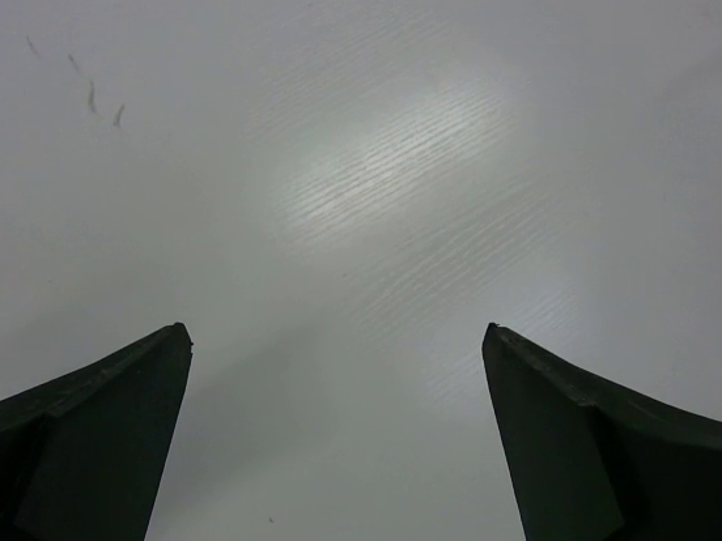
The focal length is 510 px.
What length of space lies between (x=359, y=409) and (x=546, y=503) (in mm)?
234

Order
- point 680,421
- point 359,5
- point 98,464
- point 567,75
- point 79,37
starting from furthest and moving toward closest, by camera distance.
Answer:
1. point 567,75
2. point 359,5
3. point 79,37
4. point 98,464
5. point 680,421

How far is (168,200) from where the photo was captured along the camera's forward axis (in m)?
0.30

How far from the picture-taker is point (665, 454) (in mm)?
62

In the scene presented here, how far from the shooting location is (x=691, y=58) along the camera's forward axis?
37.5 centimetres

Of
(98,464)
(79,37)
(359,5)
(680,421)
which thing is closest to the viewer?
(680,421)

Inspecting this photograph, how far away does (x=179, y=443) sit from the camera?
30.5 centimetres

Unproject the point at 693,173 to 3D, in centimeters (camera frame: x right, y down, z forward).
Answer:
(24.8, -7.2, 38.0)

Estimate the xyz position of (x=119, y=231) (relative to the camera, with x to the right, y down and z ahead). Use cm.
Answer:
(-13.9, -2.2, 29.3)

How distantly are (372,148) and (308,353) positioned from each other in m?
0.14

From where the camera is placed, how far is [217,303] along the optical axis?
0.31 meters

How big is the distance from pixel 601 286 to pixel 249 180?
0.834ft

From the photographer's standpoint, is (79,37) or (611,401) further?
(79,37)

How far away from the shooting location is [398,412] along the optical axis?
335 millimetres

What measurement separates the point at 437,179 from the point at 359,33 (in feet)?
0.34

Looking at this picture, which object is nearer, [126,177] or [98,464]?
[98,464]

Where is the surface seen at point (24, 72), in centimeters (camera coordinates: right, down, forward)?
(-18.6, -10.9, 27.9)

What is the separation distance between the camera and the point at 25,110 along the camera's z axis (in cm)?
28.0

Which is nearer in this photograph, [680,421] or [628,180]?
[680,421]

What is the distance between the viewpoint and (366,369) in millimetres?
329

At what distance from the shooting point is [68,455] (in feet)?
0.29

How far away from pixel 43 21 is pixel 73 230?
0.12 metres

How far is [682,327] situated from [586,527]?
0.36 m
